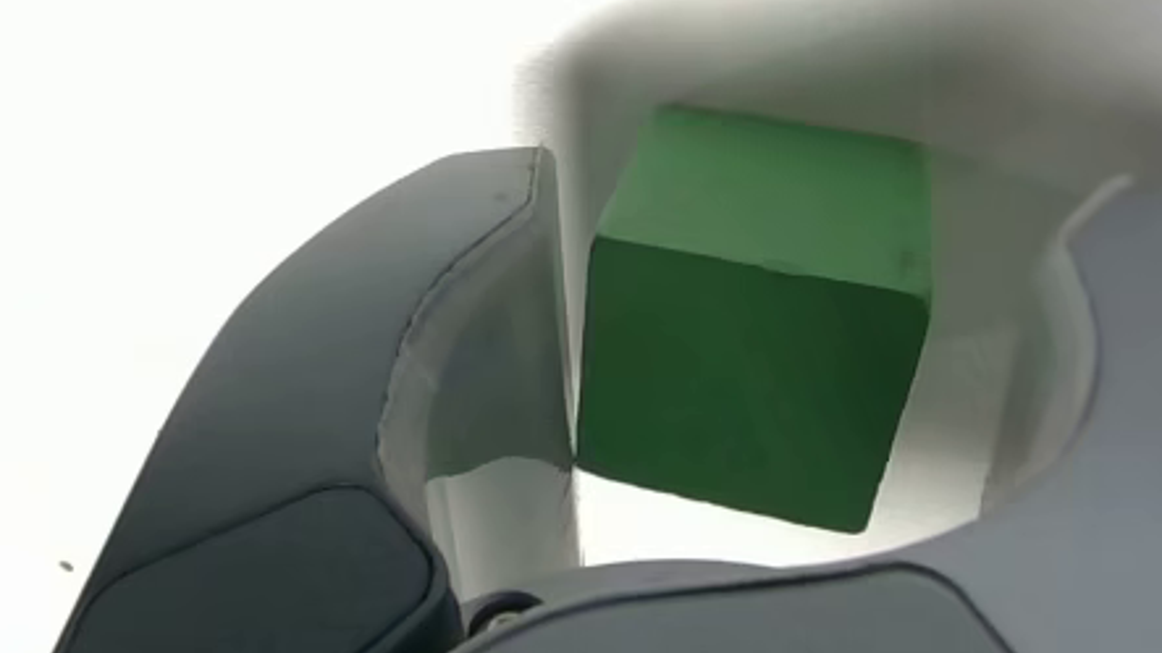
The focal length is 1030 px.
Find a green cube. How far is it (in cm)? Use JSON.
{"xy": [759, 258], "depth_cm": 11.9}
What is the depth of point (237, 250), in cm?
19.4
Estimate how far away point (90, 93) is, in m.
0.184
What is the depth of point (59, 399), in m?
0.236
